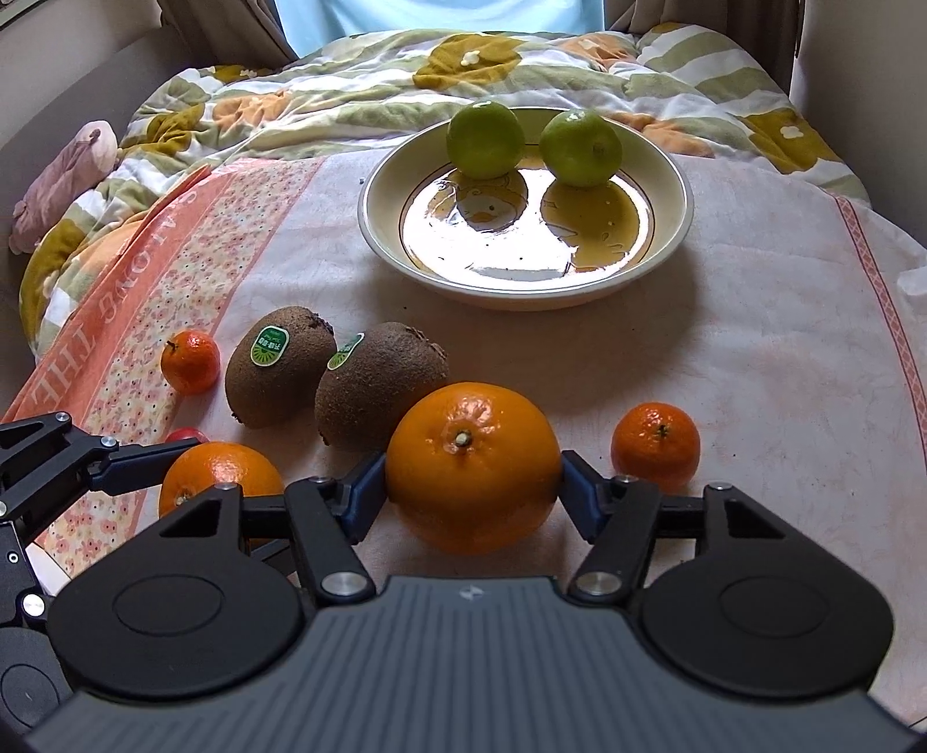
Would a 4 centimetres slot accommodate the fruit near (474, 471) widthwise?

No.

Can you see whether the bowl or the fruit near (474, 471) is farther from the camera? Answer in a sentence.

Between the bowl and the fruit near (474, 471), the more distant from the lens is the bowl.

